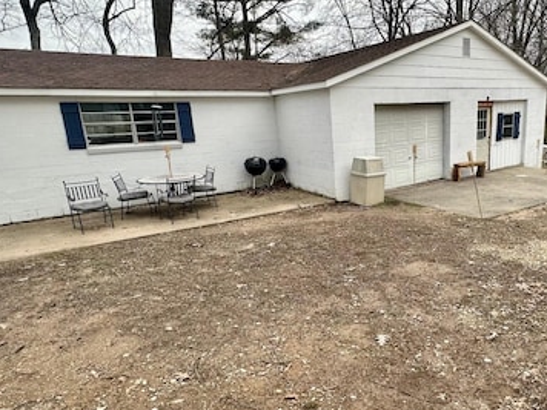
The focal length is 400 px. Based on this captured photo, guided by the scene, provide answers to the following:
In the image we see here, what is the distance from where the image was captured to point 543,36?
54.7ft

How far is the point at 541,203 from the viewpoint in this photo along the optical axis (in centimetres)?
723

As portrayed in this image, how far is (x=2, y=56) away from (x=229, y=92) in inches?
184

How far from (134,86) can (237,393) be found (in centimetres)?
812

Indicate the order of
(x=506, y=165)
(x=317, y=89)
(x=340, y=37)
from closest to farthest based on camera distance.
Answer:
(x=317, y=89) < (x=506, y=165) < (x=340, y=37)

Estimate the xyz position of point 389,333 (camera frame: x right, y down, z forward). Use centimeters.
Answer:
(104, 115, 339)

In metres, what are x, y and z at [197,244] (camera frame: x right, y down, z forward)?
(-1.10, 0.64, 6.72)

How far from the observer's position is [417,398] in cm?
257

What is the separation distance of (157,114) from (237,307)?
6767mm

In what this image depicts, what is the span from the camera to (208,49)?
62.4 feet

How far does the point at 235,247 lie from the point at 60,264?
91.4 inches

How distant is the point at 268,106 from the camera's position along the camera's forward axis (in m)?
11.0

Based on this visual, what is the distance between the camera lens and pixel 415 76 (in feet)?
30.1

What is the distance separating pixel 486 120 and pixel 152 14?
528 inches

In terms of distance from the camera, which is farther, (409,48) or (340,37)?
(340,37)

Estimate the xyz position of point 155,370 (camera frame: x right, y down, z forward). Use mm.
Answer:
(-856, 1290, 3359)

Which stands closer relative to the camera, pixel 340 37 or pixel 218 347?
pixel 218 347

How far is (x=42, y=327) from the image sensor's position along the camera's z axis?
4392 mm

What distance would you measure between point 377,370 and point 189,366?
1477 mm

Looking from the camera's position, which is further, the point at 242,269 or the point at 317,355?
the point at 242,269

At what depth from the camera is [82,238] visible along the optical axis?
7.60 meters

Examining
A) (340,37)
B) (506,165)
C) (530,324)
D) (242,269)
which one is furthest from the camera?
(340,37)

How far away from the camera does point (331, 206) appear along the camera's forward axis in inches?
338
